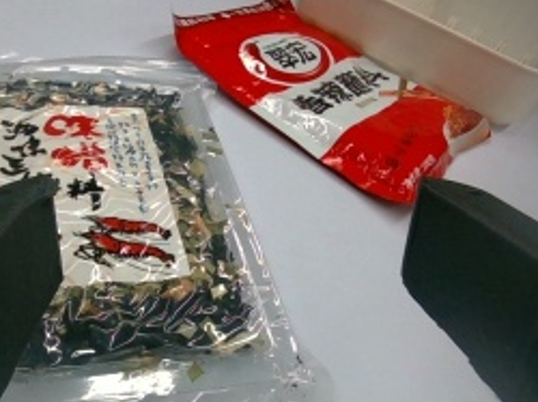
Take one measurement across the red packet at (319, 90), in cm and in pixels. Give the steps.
Actual size ≈ 22.0 cm
Endpoints: (192, 15), (447, 167)
Size in pixels = sqrt((447 - 192)^2 + (167 - 15)^2) = 297 px
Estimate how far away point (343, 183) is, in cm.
28.1
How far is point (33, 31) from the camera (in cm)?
33.4
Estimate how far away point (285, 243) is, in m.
0.24
